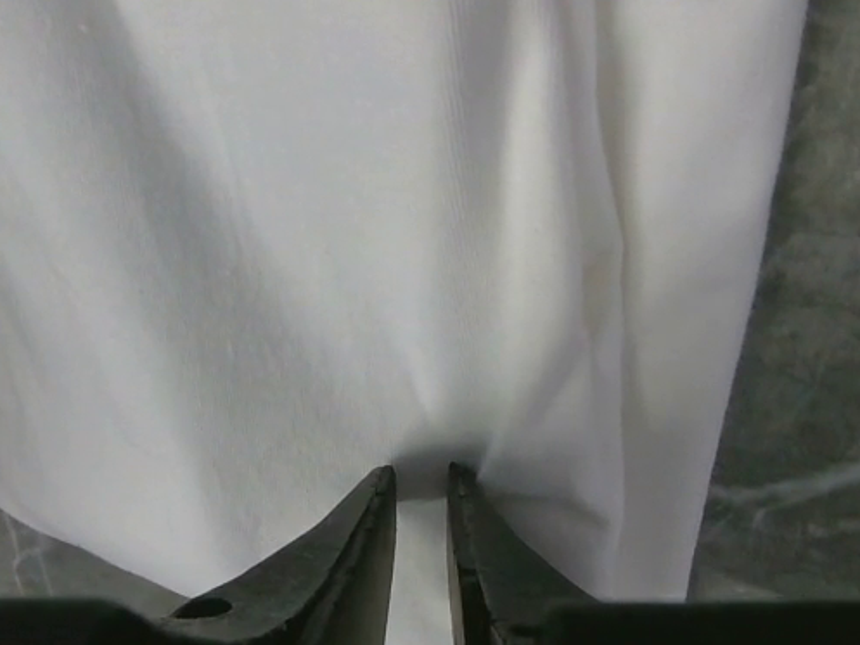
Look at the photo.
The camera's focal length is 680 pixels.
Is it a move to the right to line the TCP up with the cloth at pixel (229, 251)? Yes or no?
No.
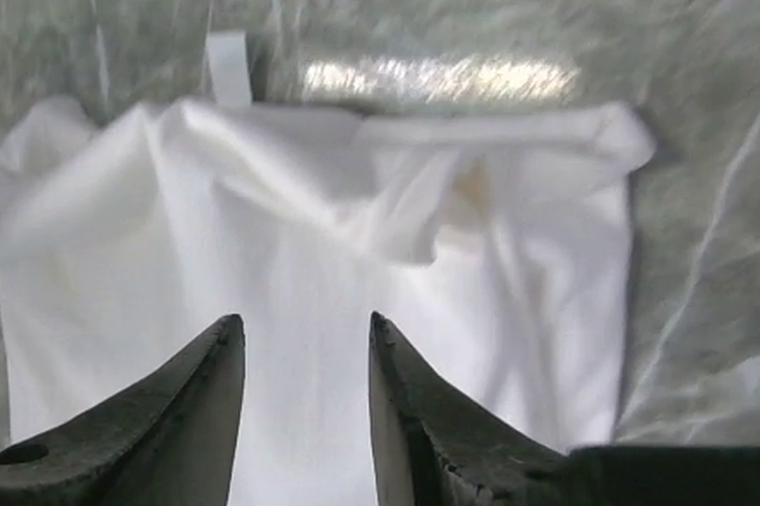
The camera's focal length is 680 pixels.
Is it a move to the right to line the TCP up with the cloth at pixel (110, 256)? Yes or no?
No.
